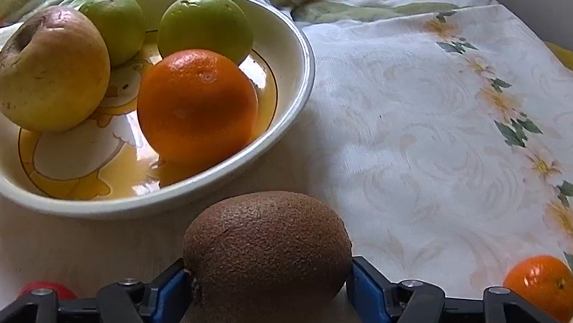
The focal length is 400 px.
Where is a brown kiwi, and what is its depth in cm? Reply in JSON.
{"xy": [265, 252], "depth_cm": 11.5}
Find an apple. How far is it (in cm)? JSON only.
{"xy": [52, 69], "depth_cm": 16.3}
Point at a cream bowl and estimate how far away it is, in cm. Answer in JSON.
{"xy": [303, 80], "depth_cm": 18.6}
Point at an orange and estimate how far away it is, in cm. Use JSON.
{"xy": [196, 101], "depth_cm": 16.1}
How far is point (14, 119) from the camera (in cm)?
17.1
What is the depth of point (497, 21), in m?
0.29
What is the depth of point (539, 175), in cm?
19.2
